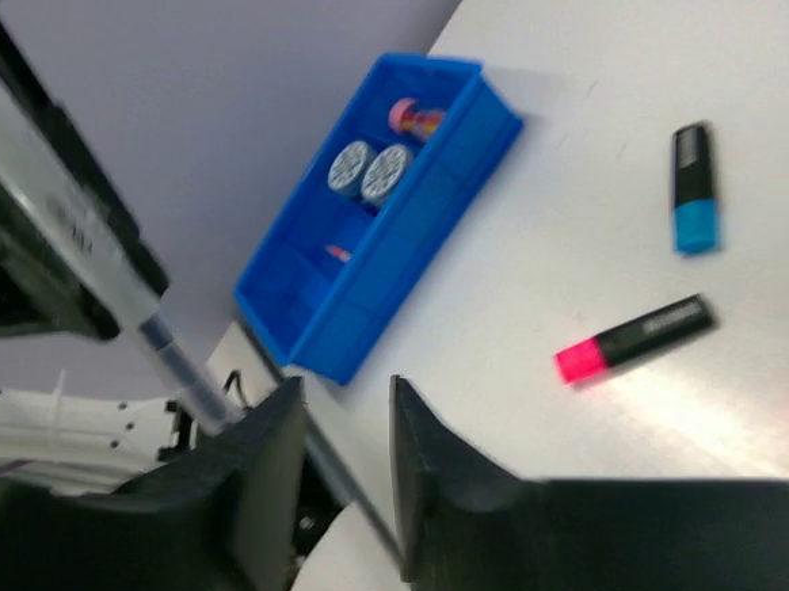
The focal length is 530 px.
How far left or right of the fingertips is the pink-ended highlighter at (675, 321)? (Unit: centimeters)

Roughly 20.7 cm to the right for the pink-ended highlighter at (675, 321).

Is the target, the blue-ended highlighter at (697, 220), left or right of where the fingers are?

The blue-ended highlighter at (697, 220)? right.

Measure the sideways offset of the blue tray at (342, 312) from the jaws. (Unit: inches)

0.8 in to the left, more or less.

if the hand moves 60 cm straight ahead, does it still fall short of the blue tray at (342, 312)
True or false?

false

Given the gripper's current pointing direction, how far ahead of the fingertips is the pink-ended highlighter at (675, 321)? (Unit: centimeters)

Still 14.3 cm.

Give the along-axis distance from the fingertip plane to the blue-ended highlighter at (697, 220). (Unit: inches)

8.0 in.

